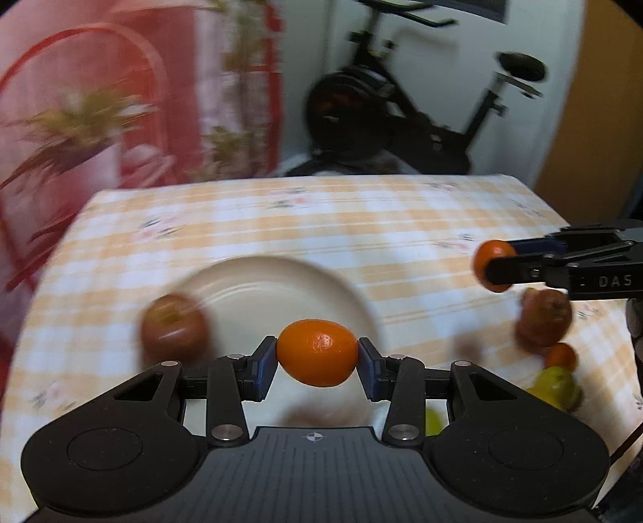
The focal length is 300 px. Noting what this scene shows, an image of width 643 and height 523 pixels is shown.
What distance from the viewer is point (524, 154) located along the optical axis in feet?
3.610

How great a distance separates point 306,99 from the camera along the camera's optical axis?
4.407ft

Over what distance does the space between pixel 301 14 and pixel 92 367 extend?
1.615 metres

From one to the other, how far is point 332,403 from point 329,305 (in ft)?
0.301

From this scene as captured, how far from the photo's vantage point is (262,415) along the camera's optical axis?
0.203m

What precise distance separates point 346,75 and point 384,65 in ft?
0.601

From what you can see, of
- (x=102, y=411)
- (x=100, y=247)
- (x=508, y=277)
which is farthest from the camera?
(x=100, y=247)

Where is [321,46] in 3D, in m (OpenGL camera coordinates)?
(0.038, 1.222, -1.293)

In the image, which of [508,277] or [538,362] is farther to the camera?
[538,362]

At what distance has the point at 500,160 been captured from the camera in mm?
1196

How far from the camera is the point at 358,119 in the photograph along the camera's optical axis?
48.56 inches

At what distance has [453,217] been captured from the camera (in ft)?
1.358

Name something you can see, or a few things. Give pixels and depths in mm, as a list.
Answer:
- cream plate (281, 277): 285 mm
- brownish-red apple (174, 328): 189 mm
- exercise bike (402, 117): 1144 mm
- oval orange fruit (317, 353): 136 mm

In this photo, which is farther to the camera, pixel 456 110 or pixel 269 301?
pixel 456 110

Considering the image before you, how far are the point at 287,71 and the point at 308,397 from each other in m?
1.495

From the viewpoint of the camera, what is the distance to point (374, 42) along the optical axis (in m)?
1.007

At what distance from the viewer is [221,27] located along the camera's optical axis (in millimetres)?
531

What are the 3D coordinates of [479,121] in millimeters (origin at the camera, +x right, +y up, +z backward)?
(647, 592, -941)
